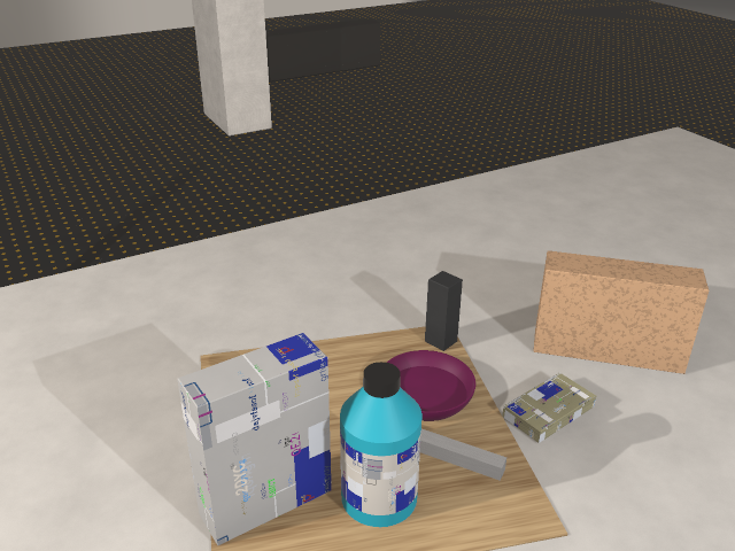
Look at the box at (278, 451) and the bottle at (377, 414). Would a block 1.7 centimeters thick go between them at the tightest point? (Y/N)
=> N.
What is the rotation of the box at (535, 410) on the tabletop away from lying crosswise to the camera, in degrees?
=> Around 38 deg.
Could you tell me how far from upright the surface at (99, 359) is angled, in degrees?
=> Around 90 deg.
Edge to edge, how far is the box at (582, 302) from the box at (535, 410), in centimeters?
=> Around 5.2 centimeters.
